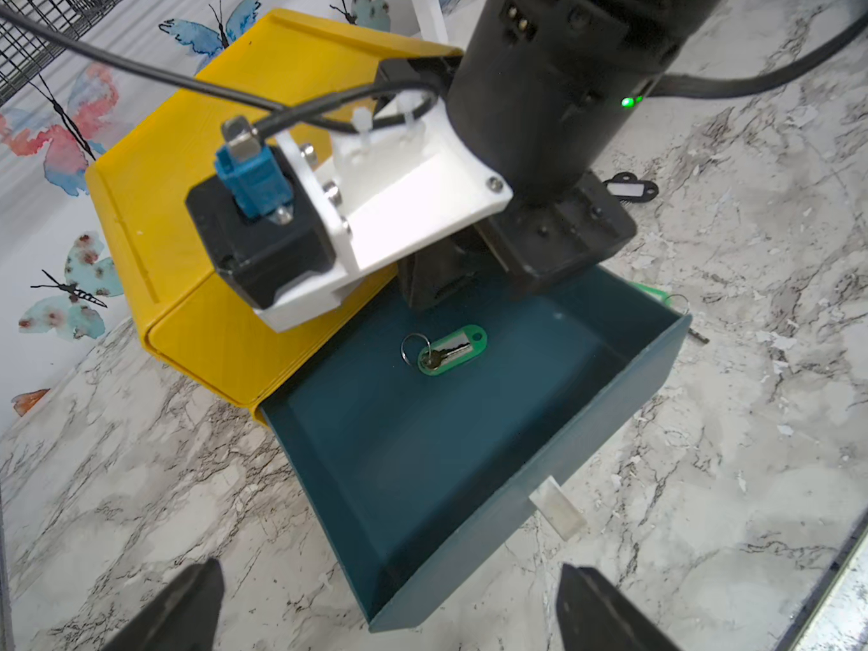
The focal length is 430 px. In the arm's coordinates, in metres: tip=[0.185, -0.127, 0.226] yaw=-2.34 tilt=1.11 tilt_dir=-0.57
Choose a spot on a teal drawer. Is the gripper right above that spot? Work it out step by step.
Teal drawer: at (424, 457)
Where the gripper would land: (519, 626)
Gap right in the picture ≈ -0.034 m
Gap up in the picture ≈ 0.081 m
Picture right, in the arm's axes = (cos(yaw), sin(yaw)) = (cos(-2.34), sin(-2.34)) = (-0.696, -0.718)
Picture up, in the arm's axes = (-sin(yaw), cos(yaw)) = (0.718, -0.696)
Move = gap right × picture right + gap up × picture up = -0.034 × (-0.696, -0.718) + 0.081 × (0.718, -0.696) = (0.082, -0.032) m
Target = tip + move = (0.185, -0.127) + (0.082, -0.032) = (0.267, -0.159) m
Distance to move = √(0.082² + (-0.032)²) = 0.088 m
Lined up (within 0.02 m)? 0.088 ≥ 0.02, so no
